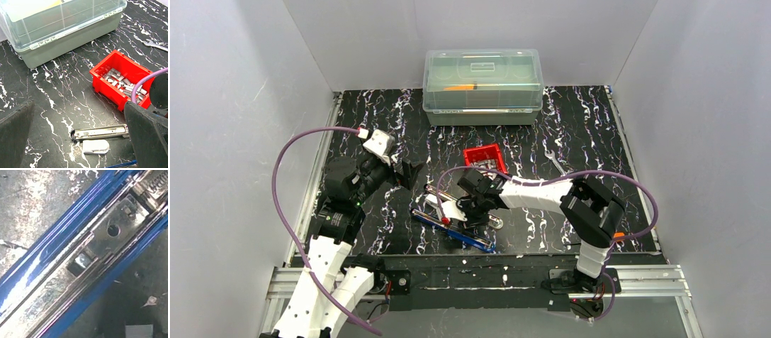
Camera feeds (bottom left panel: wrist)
(1) Of the spot at pixel (34, 218) and the spot at pixel (103, 251), which has the smaller depth?
Solution: Closer: the spot at pixel (103, 251)
(2) Compare the spot at pixel (20, 301) with the spot at pixel (99, 300): which one is closer to the camera?
Solution: The nearer one is the spot at pixel (20, 301).
(3) What margin of depth does the spot at pixel (0, 303) have over the blue stapler at (61, 290) (cm)?
Solution: About 2.3 centimeters further away.
(4) Which of the spot at pixel (150, 211) or the spot at pixel (149, 313) is the shorter distance from the camera?
Solution: the spot at pixel (150, 211)
